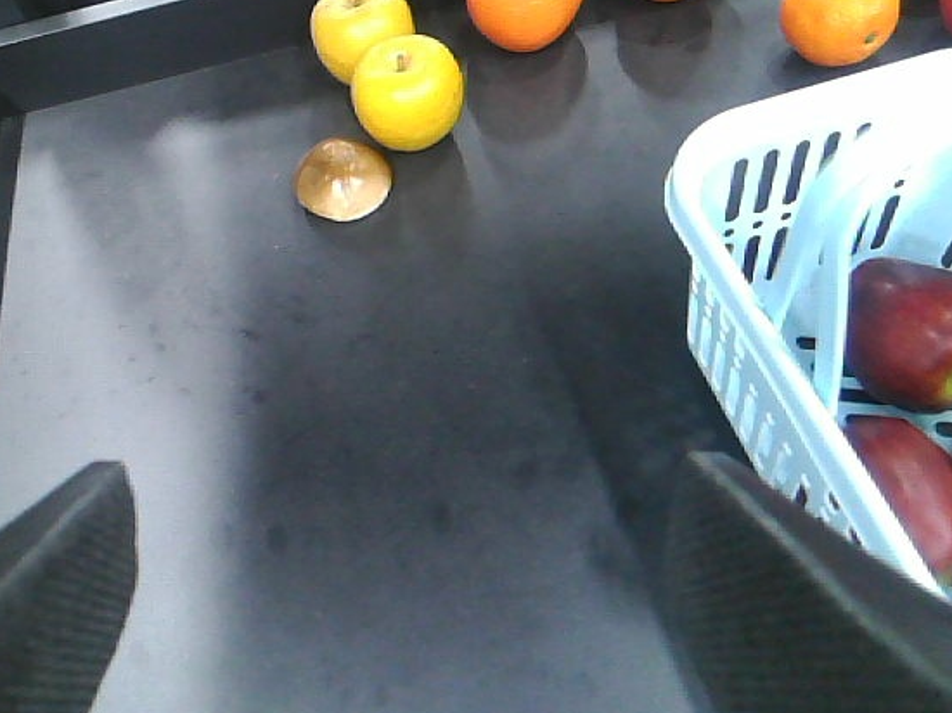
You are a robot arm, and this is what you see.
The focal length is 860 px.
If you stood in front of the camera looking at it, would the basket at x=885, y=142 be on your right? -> No
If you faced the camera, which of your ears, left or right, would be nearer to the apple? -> Left
